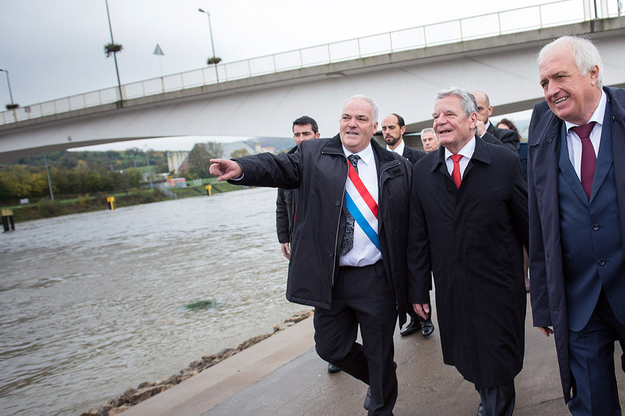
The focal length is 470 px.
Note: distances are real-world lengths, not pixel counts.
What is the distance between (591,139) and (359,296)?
1586 mm

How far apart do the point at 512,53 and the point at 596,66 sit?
47.8 feet

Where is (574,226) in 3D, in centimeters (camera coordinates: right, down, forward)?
(120, 9, 215)

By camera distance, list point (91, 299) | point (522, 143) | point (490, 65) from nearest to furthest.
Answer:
point (522, 143) → point (91, 299) → point (490, 65)

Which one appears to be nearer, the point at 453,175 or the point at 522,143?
the point at 453,175

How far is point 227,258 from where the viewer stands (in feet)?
46.7

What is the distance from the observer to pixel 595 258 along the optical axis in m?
2.09

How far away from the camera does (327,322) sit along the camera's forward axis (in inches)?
123

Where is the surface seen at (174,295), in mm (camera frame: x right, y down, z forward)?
(-2970, 1886, 10117)

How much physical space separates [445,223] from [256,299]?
6461mm

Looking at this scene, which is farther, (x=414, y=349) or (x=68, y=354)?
(x=68, y=354)

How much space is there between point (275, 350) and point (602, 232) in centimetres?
357

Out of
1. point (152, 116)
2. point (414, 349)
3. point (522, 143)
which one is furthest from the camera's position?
point (152, 116)

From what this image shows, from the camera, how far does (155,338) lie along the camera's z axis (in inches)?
285

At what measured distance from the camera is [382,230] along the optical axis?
9.93 ft

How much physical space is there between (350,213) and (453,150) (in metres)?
0.76

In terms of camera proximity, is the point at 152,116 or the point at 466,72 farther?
the point at 152,116

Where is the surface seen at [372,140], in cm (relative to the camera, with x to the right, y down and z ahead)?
(42, -48, 331)

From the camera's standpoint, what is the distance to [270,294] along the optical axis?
9.09 metres

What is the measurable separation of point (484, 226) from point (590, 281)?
740 mm

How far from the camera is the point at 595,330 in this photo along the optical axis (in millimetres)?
2158

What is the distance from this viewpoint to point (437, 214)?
2.93 m

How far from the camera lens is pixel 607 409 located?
2115 millimetres
